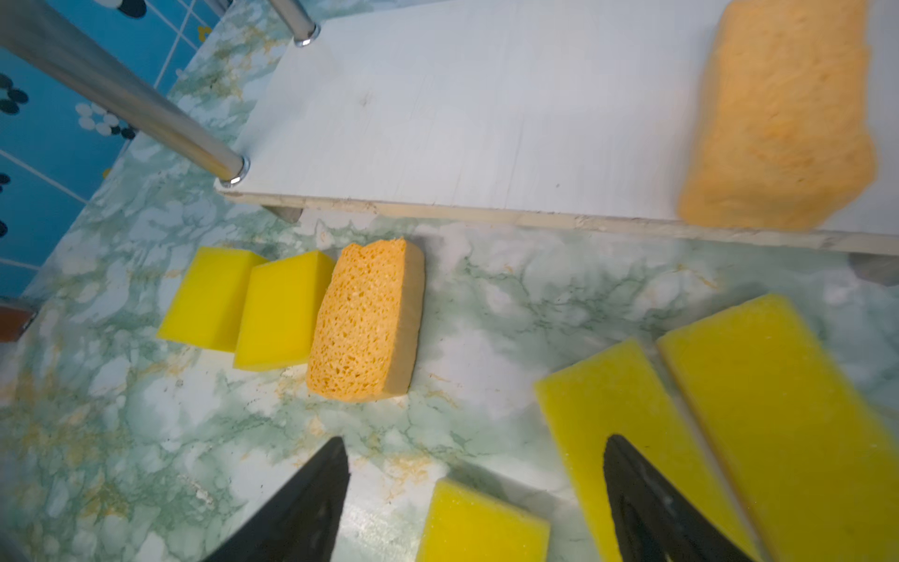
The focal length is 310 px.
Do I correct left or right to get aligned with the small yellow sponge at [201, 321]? Left
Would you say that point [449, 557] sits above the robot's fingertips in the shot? No
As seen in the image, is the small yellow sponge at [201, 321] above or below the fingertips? Above
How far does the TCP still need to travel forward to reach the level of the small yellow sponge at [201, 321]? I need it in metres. 0.167 m
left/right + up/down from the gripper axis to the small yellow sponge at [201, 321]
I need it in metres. 0.236 m left; 0.071 m down
